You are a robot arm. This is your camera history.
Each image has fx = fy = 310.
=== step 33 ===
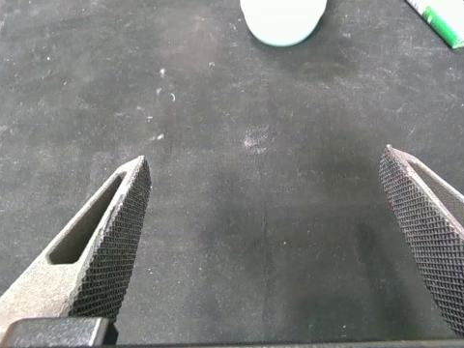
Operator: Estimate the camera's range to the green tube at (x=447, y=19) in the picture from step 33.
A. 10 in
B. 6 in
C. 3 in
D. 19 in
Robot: A
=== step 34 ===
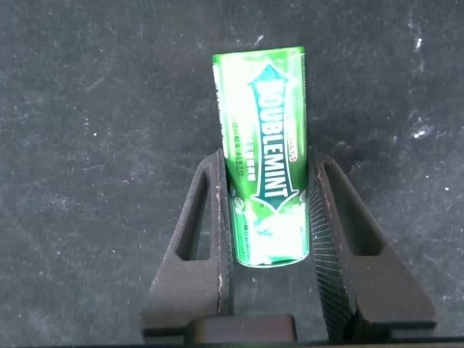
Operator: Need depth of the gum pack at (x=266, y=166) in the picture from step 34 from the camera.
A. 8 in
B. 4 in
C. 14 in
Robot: B
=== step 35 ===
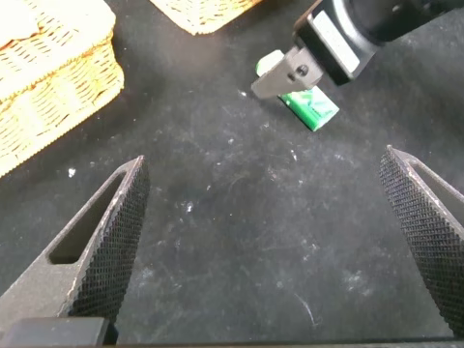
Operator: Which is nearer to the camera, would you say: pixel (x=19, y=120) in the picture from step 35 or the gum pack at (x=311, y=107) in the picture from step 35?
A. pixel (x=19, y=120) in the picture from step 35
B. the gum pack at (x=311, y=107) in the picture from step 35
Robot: A
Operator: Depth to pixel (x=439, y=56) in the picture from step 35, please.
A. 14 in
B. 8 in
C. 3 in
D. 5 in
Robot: A
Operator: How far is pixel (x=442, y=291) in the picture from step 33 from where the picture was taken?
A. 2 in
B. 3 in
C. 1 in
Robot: B
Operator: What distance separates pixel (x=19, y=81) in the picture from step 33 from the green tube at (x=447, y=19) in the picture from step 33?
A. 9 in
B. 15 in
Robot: B
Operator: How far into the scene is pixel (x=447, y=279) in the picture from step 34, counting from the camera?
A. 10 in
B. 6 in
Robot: B
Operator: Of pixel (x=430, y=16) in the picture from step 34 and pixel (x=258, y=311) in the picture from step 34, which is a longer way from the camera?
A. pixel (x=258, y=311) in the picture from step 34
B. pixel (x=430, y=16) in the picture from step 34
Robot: A
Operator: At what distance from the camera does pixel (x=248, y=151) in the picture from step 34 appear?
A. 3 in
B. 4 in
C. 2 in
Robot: B
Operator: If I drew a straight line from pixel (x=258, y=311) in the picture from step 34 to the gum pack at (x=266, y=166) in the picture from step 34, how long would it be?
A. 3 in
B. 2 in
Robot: A
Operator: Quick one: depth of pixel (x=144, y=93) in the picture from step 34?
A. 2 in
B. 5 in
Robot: B
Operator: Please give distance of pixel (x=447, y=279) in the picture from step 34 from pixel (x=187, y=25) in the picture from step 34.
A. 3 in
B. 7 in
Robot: B
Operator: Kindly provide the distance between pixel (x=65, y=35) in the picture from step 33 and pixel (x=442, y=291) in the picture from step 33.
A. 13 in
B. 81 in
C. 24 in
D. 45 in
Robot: A
